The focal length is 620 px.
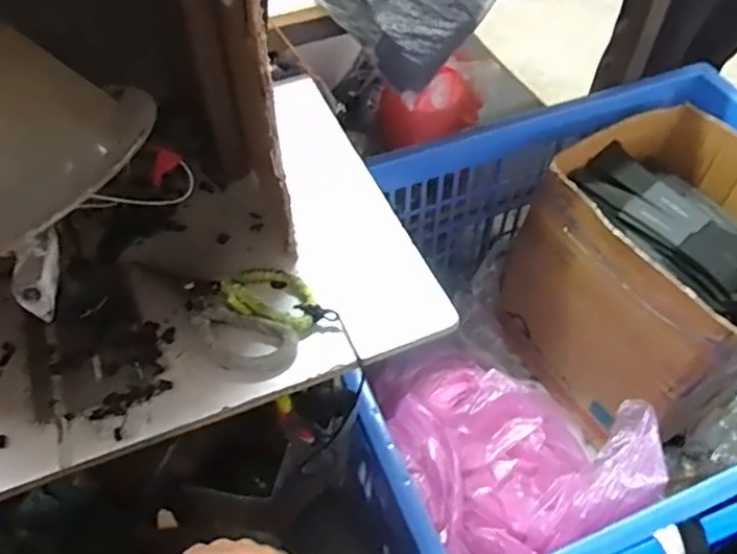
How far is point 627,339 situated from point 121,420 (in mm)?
742

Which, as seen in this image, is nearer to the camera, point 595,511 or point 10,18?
point 10,18

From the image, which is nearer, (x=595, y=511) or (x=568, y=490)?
(x=595, y=511)

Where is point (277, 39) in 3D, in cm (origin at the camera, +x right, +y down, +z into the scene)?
(-10.7, -27.7, 72.3)

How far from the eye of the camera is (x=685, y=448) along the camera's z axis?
3.796ft

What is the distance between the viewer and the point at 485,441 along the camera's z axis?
2.930 feet

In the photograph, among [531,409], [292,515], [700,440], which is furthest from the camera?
[700,440]

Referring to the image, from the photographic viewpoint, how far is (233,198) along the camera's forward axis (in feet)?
2.083

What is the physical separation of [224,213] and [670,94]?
2.797 feet

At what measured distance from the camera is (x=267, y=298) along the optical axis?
555 millimetres

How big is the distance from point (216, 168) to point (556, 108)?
0.651 m

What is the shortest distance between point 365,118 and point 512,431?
675 millimetres

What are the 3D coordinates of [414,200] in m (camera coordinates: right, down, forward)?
(0.077, -0.128, 1.032)

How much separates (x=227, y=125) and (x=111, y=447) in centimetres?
31.7

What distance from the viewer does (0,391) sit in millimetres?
501

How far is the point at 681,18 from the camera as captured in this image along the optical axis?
111.3 cm

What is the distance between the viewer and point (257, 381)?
1.663 feet

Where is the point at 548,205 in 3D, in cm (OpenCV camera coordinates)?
(29.1, -11.6, 100.1)

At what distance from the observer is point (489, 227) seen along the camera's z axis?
118.3cm

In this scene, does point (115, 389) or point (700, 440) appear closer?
point (115, 389)

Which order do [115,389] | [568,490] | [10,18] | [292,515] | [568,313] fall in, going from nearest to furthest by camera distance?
1. [115,389]
2. [10,18]
3. [292,515]
4. [568,490]
5. [568,313]

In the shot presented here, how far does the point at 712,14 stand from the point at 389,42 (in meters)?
0.709

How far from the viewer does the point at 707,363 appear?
83.3 cm
